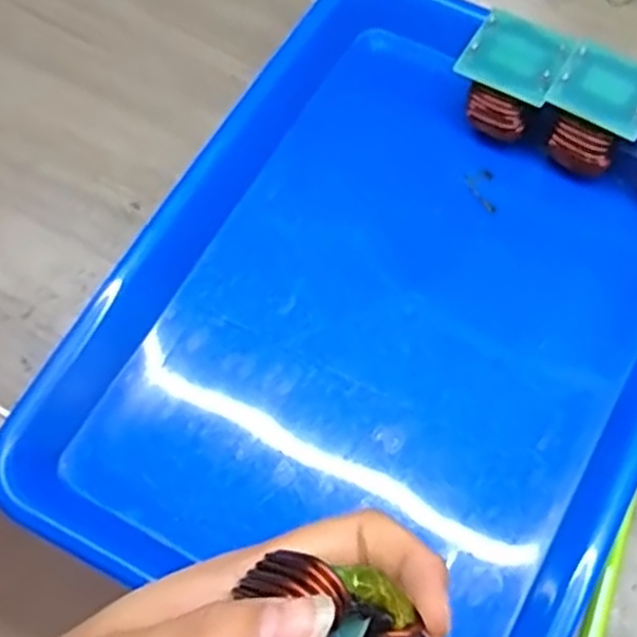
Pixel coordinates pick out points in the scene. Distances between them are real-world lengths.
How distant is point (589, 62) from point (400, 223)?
0.119m

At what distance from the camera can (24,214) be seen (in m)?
0.428

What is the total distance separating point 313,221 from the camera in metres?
0.398

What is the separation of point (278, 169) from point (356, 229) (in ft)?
0.179

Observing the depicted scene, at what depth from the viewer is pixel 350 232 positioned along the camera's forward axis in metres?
0.393

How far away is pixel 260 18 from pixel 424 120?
5.00 inches

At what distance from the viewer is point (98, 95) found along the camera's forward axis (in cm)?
45.1

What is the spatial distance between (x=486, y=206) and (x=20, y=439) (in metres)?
0.245

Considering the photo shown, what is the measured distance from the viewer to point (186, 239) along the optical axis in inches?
15.37

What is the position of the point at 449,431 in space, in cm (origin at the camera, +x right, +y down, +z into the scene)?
(6.1, 5.2, 34.5)

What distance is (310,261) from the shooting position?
15.27 inches

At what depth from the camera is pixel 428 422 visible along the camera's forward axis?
1.142 ft

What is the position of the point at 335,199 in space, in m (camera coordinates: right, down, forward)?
(0.011, -0.060, 0.402)

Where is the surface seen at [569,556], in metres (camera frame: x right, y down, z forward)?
(0.105, 0.099, 0.302)

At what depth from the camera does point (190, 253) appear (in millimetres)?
393

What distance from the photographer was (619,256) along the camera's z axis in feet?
1.240

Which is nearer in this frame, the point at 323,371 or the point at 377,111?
the point at 323,371

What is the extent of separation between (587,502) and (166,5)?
1.211 feet

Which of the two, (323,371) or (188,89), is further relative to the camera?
(188,89)

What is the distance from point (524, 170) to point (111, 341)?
22.4 centimetres
